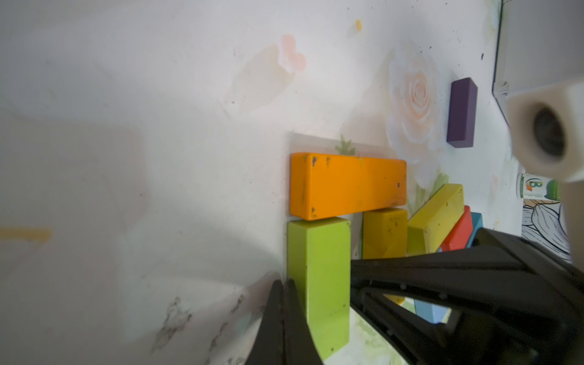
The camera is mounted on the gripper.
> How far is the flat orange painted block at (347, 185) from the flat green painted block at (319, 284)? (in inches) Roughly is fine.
about 2 in
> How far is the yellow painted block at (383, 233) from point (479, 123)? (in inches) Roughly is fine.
about 11 in
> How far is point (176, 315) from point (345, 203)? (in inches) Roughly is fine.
about 3 in
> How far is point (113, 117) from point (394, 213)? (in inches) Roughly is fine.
about 6 in
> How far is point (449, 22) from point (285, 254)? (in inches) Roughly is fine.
about 11 in
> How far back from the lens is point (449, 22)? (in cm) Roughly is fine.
about 21 cm
